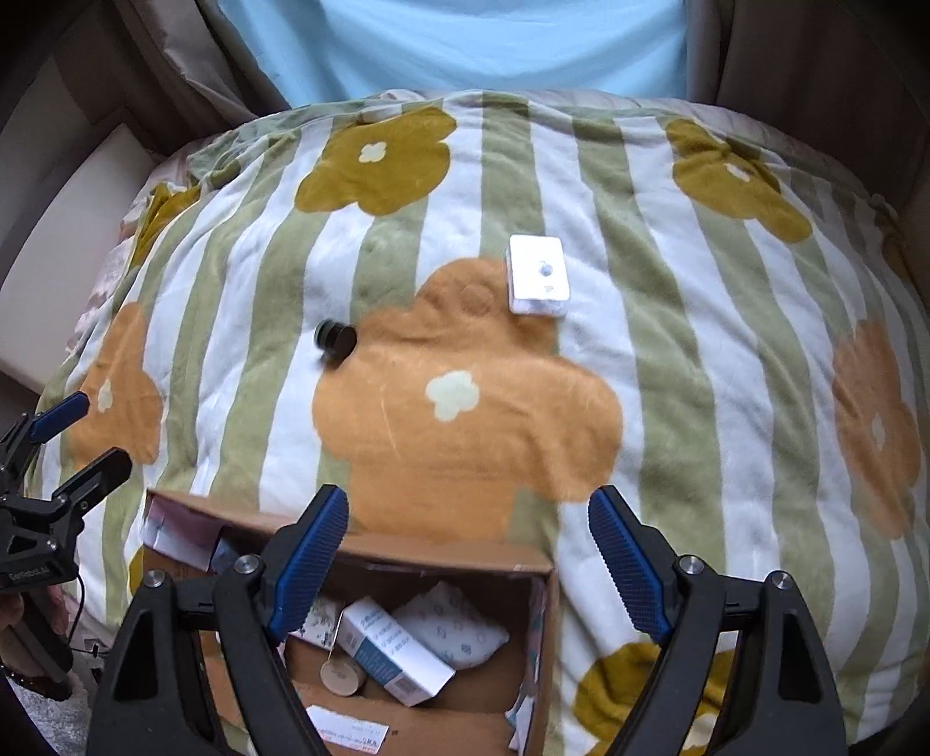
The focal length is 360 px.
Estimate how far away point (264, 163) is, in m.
0.473
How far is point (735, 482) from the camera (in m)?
0.225
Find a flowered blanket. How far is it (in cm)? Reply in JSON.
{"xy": [668, 372], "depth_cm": 26.9}
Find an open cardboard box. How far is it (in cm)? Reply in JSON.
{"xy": [441, 558], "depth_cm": 17.3}
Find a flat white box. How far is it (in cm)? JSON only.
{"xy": [537, 274], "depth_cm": 30.8}
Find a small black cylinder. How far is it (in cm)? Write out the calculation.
Location: (336, 342)
Edges: (322, 351), (349, 325)
Span in pixels = √((349 − 322)² + (351 − 325)²) = 37 px
Physical span ≈ 3.7 cm
Depth = focal length × physical span / span in pixels = 360 × 3.7 / 37 = 36.0 cm
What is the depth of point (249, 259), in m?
0.381
